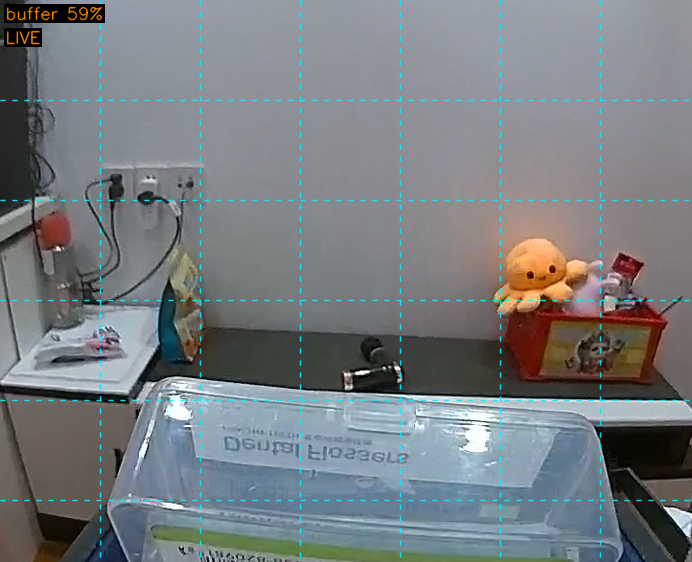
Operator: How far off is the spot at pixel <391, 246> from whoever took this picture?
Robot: 1.36 m
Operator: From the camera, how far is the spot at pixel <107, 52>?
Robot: 1.21 m
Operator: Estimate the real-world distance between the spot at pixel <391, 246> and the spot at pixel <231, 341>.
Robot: 0.43 m
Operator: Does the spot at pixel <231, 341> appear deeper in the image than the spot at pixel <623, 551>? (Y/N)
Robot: Y
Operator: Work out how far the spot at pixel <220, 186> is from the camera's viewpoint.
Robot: 1.31 m
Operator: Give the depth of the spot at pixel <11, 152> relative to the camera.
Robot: 1.13 m
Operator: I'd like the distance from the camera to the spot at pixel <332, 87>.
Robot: 1.25 m
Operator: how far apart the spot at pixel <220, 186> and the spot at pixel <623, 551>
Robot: 1.30 m
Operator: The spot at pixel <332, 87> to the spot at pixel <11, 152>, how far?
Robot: 0.72 m
